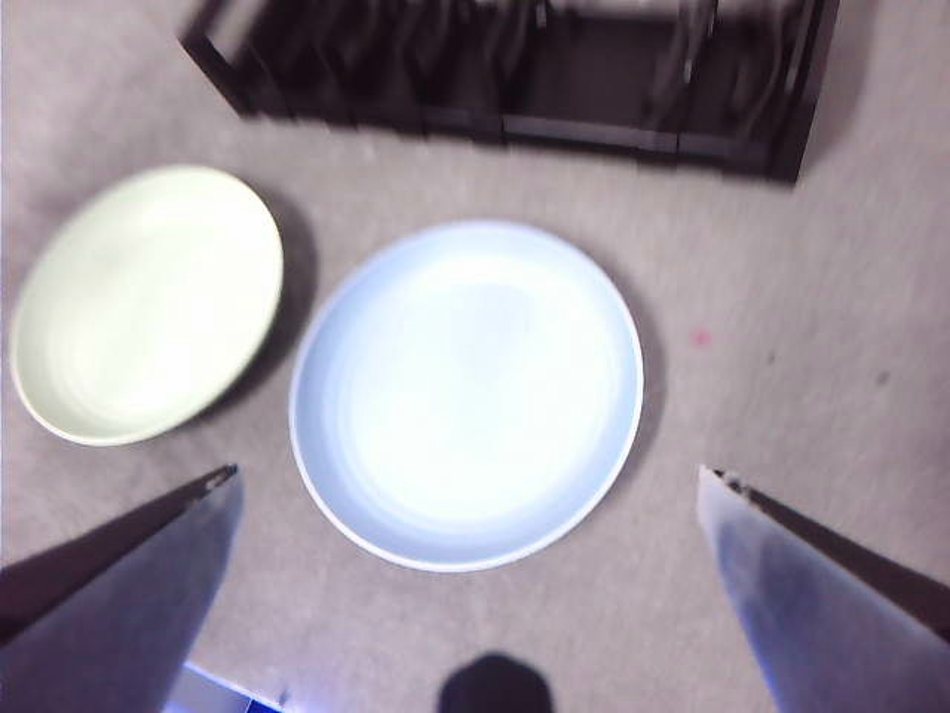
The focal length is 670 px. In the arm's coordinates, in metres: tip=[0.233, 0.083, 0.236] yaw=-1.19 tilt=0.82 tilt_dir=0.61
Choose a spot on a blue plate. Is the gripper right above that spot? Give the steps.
Blue plate: at (468, 389)
Going straight down, the gripper lands at: (584, 588)
Error right in the image ≈ -0.061 m
Error up in the image ≈ 0.108 m
Image right, in the arm's axes = (cos(yaw), sin(yaw)) = (cos(-1.19), sin(-1.19)) = (0.372, -0.928)
Image up, in the arm's axes = (-sin(yaw), cos(yaw)) = (0.928, 0.372)
Move = error right × image right + error up × image up = -0.061 × (0.372, -0.928) + 0.108 × (0.928, 0.372) = (0.078, 0.097) m
Target = tip + move = (0.233, 0.083) + (0.078, 0.097) = (0.311, 0.180) m
Distance to move = √(0.078² + 0.097²) = 0.124 m
Lined up (within 0.02 m)? 0.124 ≥ 0.02, so no
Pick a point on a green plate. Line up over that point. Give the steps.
Green plate: at (146, 302)
Going straight down, the gripper lands at: (584, 588)
Error right in the image ≈ -0.294 m
Error up in the image ≈ 0.190 m
Image right, in the arm's axes = (cos(yaw), sin(yaw)) = (cos(-1.19), sin(-1.19)) = (0.372, -0.928)
Image up, in the arm's axes = (-sin(yaw), cos(yaw)) = (0.928, 0.372)
Move = error right × image right + error up × image up = -0.294 × (0.372, -0.928) + 0.190 × (0.928, 0.372) = (0.067, 0.344) m
Target = tip + move = (0.233, 0.083) + (0.067, 0.344) = (0.300, 0.427) m
Distance to move = √(0.067² + 0.344²) = 0.350 m
Lined up before the move (within 0.02 m)? 0.350 ≥ 0.02, so no
